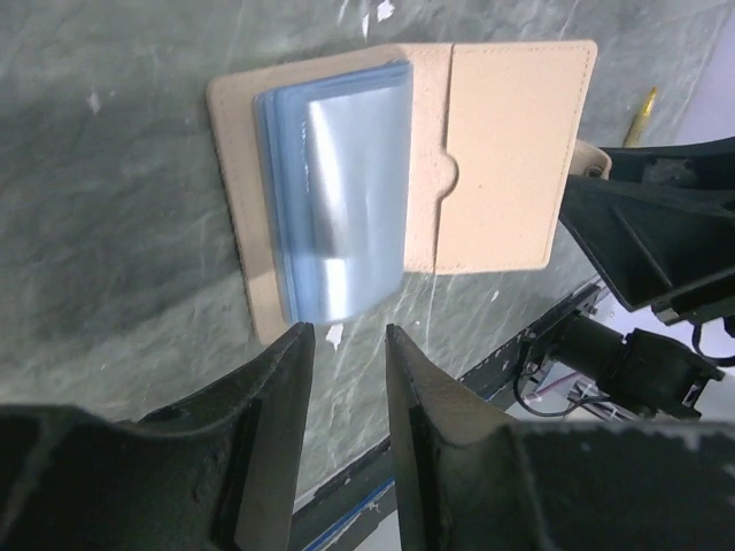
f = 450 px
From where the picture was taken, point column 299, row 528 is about 284 mm away.
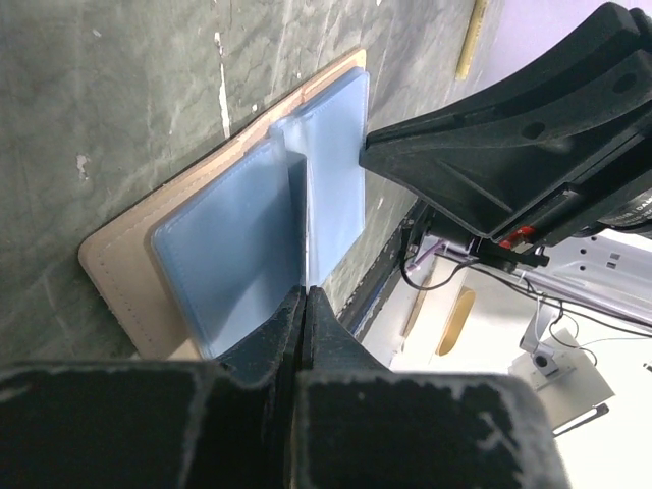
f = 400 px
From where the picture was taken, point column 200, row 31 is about 103 mm away.
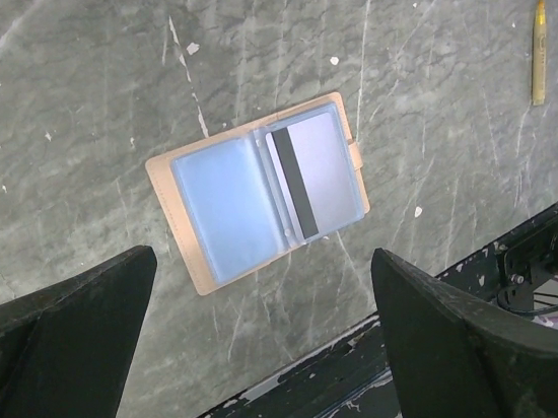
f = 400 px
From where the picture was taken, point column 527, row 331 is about 73 mm away.
